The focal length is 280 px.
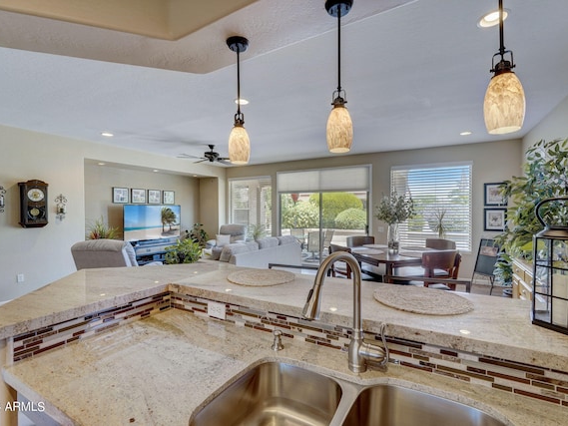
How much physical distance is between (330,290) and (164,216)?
6337 mm

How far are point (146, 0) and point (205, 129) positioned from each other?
2982mm

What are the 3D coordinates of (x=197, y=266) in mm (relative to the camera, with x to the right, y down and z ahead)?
(-624, 391, 2053)

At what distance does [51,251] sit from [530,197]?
20.0ft

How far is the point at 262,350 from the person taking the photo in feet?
3.70

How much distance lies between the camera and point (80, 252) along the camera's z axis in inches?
137

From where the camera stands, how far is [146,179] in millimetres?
6897

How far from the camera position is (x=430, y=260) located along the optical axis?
308 cm

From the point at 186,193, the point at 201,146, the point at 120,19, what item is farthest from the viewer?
the point at 186,193

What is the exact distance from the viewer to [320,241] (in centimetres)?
665

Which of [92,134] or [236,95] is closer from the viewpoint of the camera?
[236,95]

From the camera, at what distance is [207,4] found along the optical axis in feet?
4.40

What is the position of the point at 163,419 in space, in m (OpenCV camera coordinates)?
(-0.32, 0.56, 0.77)

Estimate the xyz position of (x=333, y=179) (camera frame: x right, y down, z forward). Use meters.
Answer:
(1.17, -0.78, 6.46)

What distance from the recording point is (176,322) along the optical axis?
4.68 feet

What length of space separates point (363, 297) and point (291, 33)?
4.56 ft

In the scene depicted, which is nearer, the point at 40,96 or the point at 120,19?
the point at 120,19

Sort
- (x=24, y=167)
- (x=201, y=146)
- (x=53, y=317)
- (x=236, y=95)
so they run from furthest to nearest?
(x=201, y=146), (x=24, y=167), (x=236, y=95), (x=53, y=317)

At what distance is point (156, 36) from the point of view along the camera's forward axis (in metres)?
1.43

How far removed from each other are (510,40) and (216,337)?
9.04ft

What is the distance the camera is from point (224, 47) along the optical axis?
1.55 meters

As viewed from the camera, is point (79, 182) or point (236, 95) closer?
point (236, 95)

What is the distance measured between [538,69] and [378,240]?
3914mm
